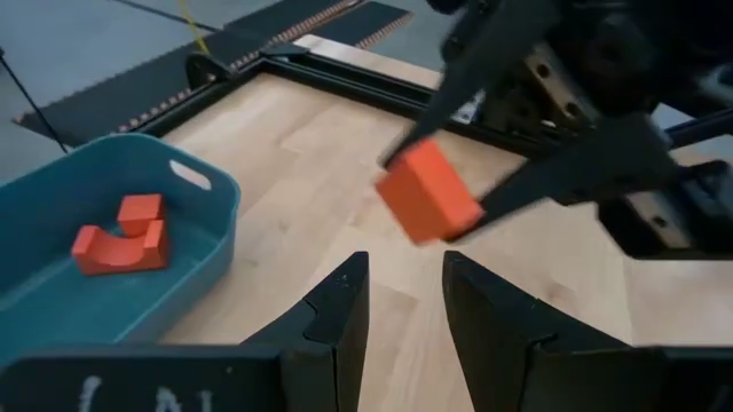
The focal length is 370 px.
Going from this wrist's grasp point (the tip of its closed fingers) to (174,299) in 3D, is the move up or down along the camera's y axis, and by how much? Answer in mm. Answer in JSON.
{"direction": "down", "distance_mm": 43}

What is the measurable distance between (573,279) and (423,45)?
9.294 feet

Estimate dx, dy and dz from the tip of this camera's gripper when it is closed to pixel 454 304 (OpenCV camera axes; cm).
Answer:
(1.1, 0.5, -1.6)

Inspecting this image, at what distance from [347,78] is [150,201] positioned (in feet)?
1.194

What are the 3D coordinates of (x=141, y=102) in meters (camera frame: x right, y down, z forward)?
(-1.223, -0.576, 1.973)

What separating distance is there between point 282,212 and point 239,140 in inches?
5.36

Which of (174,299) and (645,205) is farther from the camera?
(174,299)

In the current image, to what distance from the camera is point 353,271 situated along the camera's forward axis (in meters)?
0.090

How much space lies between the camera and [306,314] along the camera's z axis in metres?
0.068

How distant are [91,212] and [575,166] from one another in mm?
359

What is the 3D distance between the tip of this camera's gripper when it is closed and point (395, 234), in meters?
0.269

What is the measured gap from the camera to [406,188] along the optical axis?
0.129 meters

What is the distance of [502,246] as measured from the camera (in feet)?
1.257

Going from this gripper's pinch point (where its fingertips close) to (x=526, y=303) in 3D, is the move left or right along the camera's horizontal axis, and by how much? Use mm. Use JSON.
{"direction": "right", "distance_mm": 20}

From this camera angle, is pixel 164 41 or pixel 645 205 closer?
pixel 645 205

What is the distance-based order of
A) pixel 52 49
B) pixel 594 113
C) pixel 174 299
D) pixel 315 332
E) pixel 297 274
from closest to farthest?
pixel 315 332 → pixel 594 113 → pixel 174 299 → pixel 297 274 → pixel 52 49

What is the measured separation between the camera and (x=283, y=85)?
56.4 cm

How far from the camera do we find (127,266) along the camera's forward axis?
0.985ft

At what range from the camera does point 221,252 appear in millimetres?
284

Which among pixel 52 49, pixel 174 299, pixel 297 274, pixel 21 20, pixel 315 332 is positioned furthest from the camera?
pixel 21 20

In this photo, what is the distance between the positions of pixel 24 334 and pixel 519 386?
1.127ft

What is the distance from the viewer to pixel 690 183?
13.6cm

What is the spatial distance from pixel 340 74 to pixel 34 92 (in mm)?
2244

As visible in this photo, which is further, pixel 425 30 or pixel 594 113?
pixel 425 30

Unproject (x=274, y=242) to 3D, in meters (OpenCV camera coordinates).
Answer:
(-0.090, 0.031, 0.352)

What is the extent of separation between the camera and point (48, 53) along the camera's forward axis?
88.31 inches

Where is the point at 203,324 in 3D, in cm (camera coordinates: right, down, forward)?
(-12.9, 8.9, 28.7)
